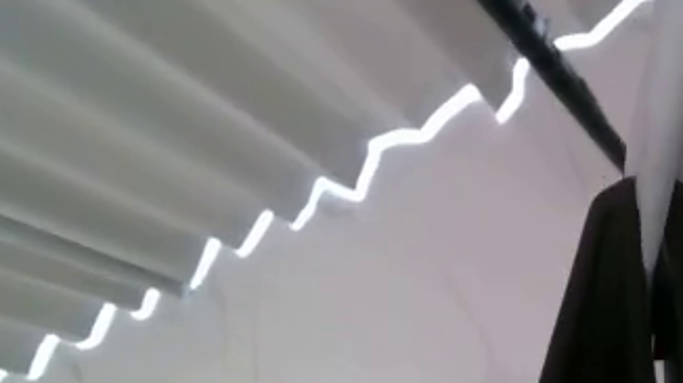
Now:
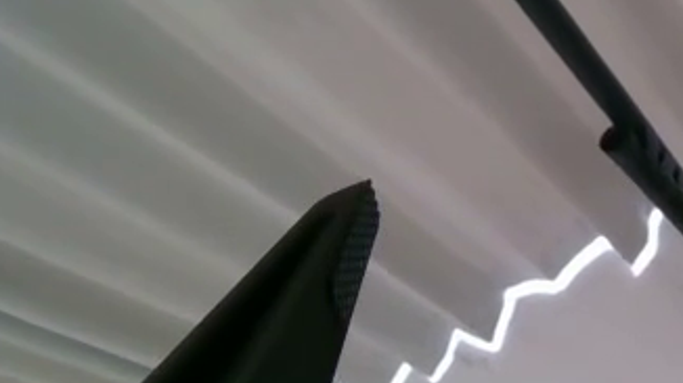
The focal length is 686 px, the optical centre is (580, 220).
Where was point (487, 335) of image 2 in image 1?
[351, 184]
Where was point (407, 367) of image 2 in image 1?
[269, 214]
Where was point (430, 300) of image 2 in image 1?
[294, 147]
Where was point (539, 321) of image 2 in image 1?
[405, 171]
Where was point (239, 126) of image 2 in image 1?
out of view
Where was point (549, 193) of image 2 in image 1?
[414, 37]
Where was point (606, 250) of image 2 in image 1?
[474, 100]
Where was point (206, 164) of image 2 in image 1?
out of view
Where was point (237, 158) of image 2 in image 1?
out of view
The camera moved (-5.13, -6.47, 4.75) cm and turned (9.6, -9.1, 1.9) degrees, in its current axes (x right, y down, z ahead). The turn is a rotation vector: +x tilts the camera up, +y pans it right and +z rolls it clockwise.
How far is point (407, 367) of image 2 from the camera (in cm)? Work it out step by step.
In image 1: (269, 214)
Lens distortion: small
Corrected for the turn = (269, 214) rotated by (-9.6, 9.1, -1.9) degrees = (391, 335)
Shift in y = 335 - 367 = -32 px
Pixels from centre = 335 - 220 = 115 px
Depth = (focal length * move down - pixels from centre * move ahead) / shift = (686 * (-6.47) - 115 * 4.75) / (-32) = (-4438.42 - 546.25) / (-32) = -4984.67 / (-32) = 155.8 cm
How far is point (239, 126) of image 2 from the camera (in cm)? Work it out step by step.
In image 1: out of view, so can't triangulate
Depth ≈ 102.8 cm
